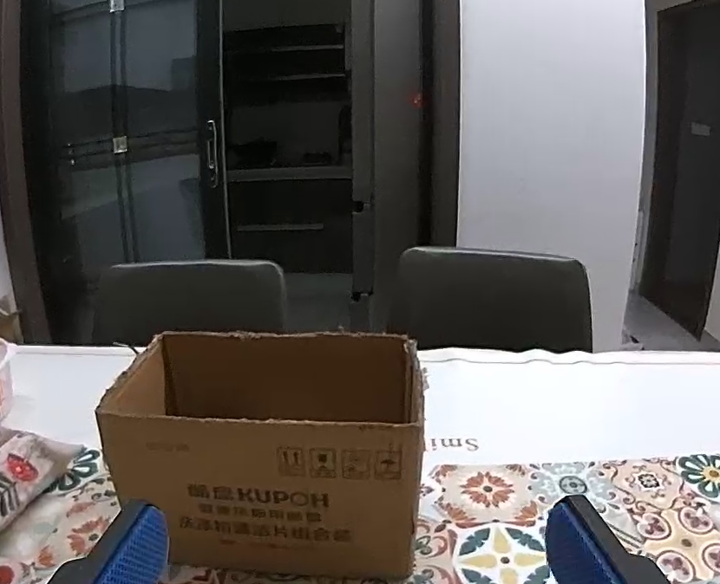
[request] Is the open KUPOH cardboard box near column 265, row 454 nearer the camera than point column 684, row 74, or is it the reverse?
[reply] The open KUPOH cardboard box near column 265, row 454
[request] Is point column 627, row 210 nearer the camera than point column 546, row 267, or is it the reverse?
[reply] Point column 546, row 267
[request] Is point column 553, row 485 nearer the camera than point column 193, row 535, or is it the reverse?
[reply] Point column 193, row 535
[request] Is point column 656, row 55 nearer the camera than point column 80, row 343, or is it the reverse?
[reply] Point column 80, row 343
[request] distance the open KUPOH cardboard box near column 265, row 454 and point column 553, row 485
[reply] 0.31 m
